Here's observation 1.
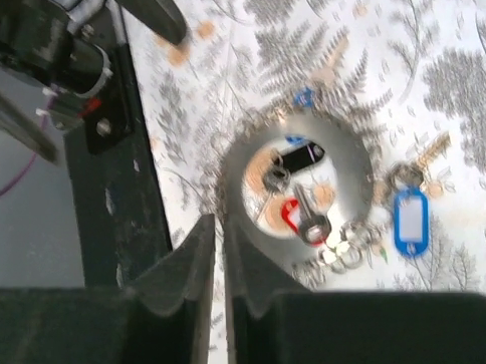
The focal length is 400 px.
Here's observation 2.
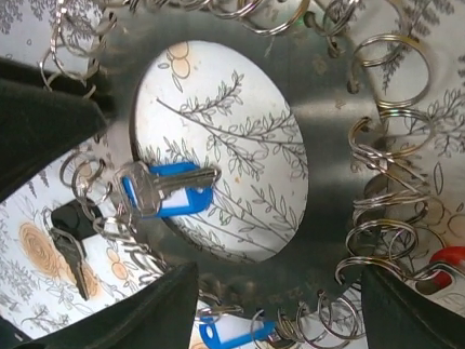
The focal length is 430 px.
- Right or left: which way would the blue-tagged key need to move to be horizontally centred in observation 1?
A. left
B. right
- A
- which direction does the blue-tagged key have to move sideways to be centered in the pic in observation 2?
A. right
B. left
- A
